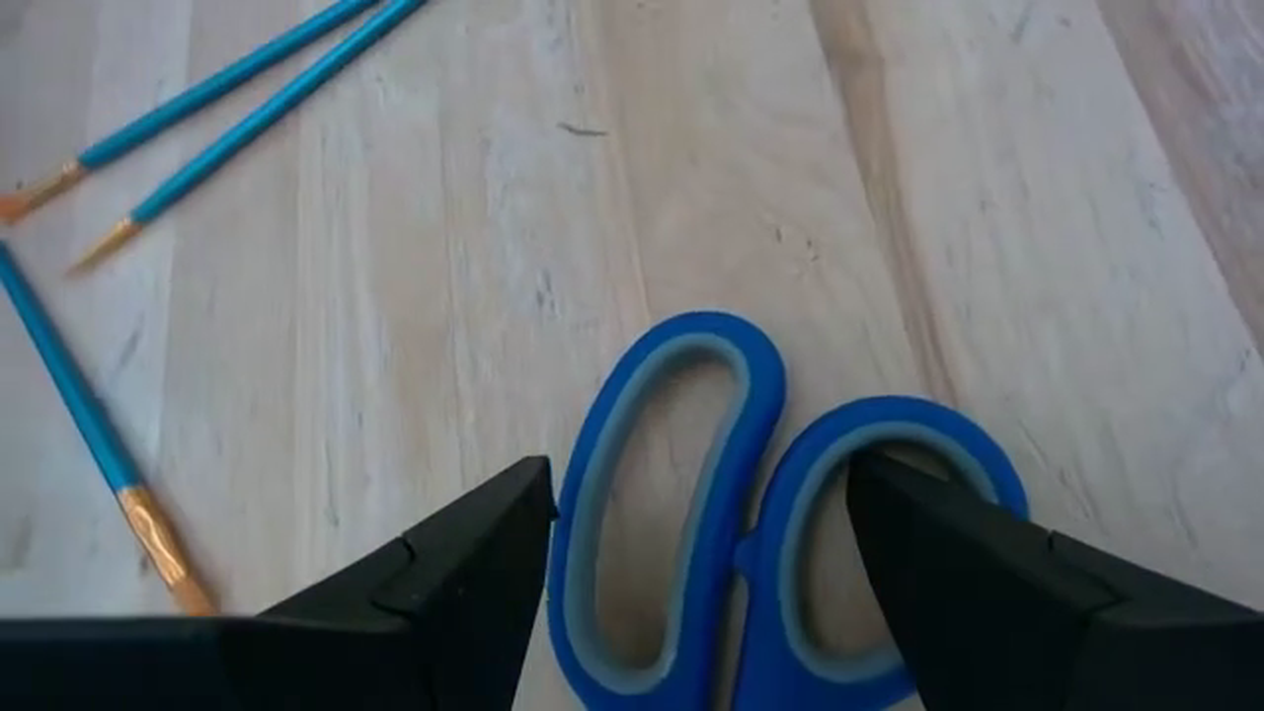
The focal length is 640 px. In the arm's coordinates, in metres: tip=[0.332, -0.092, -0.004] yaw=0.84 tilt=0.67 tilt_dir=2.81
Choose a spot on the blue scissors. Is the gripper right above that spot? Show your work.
Blue scissors: at (769, 502)
Where the gripper would land: (696, 473)
Gap right in the picture ≈ 0.012 m
Gap up in the picture ≈ -0.006 m
Picture right, in the arm's axes = (cos(yaw), sin(yaw)) = (cos(0.84), sin(0.84)) = (0.667, 0.745)
Picture up, in the arm's axes = (-sin(yaw), cos(yaw)) = (-0.745, 0.667)
Move = gap right × picture right + gap up × picture up = 0.012 × (0.667, 0.745) + (-0.006) × (-0.745, 0.667) = (0.012, 0.005) m
Target = tip + move = (0.332, -0.092) + (0.012, 0.005) = (0.344, -0.087) m
Distance to move = √(0.012² + 0.005²) = 0.013 m
Lined up (within 0.02 m)? 0.013 < 0.02, so yes
